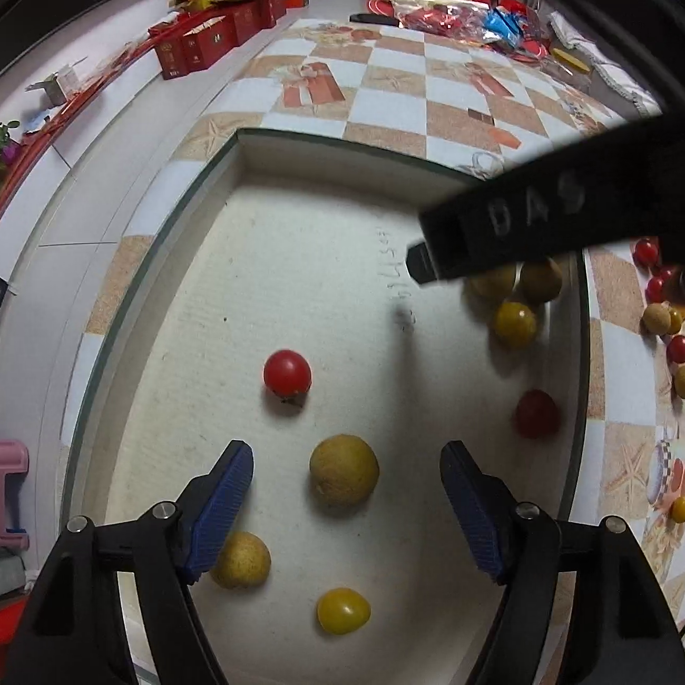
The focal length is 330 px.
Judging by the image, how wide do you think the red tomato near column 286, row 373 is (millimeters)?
21 millimeters.

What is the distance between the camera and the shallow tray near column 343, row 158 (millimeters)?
157 millimeters.

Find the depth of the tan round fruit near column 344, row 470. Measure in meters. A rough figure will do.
0.11 meters.

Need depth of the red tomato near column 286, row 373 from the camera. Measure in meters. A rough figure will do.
0.13 meters.

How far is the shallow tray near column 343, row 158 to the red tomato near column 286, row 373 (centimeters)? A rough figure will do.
12 centimeters.

